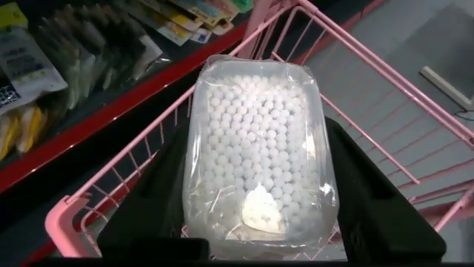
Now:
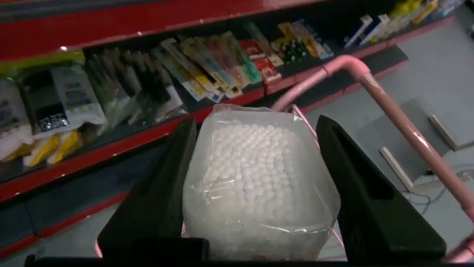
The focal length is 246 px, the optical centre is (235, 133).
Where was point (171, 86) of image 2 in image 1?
[145, 35]
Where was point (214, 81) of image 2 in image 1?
[195, 18]
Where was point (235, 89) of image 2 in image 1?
[224, 22]
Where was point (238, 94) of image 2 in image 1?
[229, 28]
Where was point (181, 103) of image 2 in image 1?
[160, 52]
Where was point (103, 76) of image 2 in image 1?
[59, 40]
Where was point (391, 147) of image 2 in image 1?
[435, 64]
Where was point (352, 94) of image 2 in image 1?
[374, 15]
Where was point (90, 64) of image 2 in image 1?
[41, 30]
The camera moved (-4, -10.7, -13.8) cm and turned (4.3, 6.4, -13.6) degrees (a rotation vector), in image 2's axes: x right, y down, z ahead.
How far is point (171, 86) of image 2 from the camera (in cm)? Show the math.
Match in image 1: (145, 35)
Lens distortion: small
Without the rotation = (145, 35) rotated by (-4.3, -6.4, 13.6) degrees = (140, 30)
Disparity in y = 30 - 86 = -56 px
Pixels from centre = 30 - 133 = -103 px
Depth = (focal length × move down - pixels from centre × move ahead) / disparity = (246 × (-10.7) - (-103) × (-13.8)) / (-56) = (-2632.2 - 1421.4) / (-56) = -4053.6 / (-56) = 72.4 cm
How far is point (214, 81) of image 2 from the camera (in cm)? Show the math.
Match in image 1: (195, 18)
Lens distortion: small
Without the rotation = (195, 18) rotated by (-4.3, -6.4, 13.6) degrees = (194, 29)
Disparity in y = 29 - 81 = -52 px
Pixels from centre = 29 - 133 = -104 px
Depth = (focal length × move down - pixels from centre × move ahead) / disparity = (246 × (-10.7) - (-104) × (-13.8)) / (-52) = (-2632.2 - 1435.2) / (-52) = -4067.4 / (-52) = 78.2 cm
